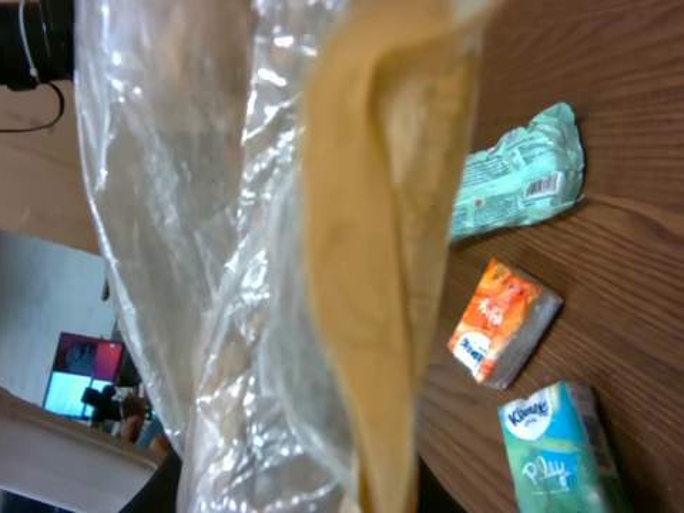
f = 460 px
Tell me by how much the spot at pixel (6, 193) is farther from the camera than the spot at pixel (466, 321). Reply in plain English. How much farther the spot at pixel (6, 193) is than the spot at pixel (466, 321) from the camera: 35.6 cm.
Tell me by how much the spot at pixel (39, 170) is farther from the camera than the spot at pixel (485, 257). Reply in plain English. How much farther the spot at pixel (39, 170) is than the spot at pixel (485, 257) from the camera: 32.6 cm.
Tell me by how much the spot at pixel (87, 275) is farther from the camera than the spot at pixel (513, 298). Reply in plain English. How much farther the spot at pixel (87, 275) is than the spot at pixel (513, 298) from the camera: 278.2 cm.
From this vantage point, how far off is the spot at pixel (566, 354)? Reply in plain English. The distance from the camera to the spot at pixel (566, 354) comes out to 29.2 cm.
